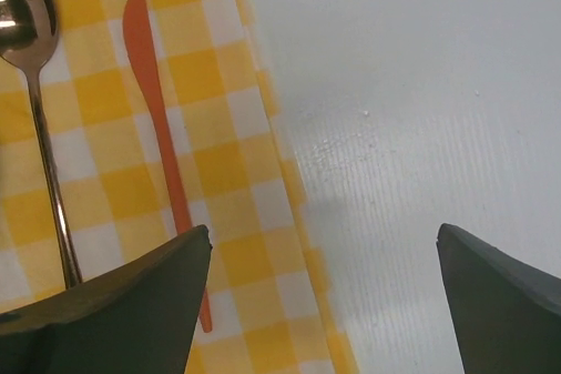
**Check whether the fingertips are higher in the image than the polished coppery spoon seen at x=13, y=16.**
no

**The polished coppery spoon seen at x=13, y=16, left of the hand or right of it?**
left

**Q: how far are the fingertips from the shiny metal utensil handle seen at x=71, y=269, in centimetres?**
15.3cm

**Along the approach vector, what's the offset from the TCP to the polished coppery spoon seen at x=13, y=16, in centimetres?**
10.7cm

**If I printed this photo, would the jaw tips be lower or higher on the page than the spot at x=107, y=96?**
lower

